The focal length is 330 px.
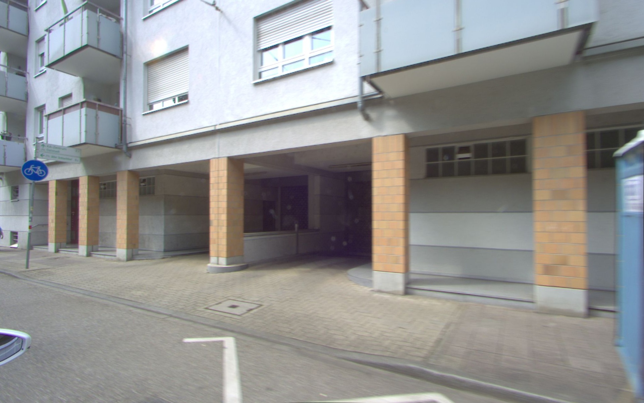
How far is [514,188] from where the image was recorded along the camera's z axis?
6172 mm

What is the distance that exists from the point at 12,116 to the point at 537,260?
22.3 meters

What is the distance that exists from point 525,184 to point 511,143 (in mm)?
809

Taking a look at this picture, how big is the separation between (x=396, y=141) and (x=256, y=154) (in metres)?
3.48

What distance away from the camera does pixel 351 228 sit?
14301mm

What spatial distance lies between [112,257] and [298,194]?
971 cm

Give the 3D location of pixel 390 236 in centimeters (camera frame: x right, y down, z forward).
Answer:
(124, 51, 602)

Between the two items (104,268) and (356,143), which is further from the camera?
(104,268)

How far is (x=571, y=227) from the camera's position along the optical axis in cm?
468

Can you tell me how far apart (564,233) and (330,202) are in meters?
8.62

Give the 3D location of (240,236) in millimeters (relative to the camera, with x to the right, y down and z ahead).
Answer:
(-2139, 720, 8616)

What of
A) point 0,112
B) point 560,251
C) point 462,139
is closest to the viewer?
point 560,251

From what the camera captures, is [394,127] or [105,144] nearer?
[394,127]

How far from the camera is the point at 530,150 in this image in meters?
6.07

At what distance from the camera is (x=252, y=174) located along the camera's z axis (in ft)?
42.5

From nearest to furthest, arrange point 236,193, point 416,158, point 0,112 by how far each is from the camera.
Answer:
point 416,158
point 236,193
point 0,112

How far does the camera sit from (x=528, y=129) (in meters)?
6.06

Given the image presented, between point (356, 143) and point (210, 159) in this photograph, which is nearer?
point (356, 143)

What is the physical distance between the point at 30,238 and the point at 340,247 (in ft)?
44.9

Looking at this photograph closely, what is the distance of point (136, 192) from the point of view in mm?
10784

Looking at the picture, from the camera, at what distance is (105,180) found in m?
13.9

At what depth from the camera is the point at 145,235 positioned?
40.2 ft

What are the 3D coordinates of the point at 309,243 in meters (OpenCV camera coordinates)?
(-0.46, 1.19, 11.46)
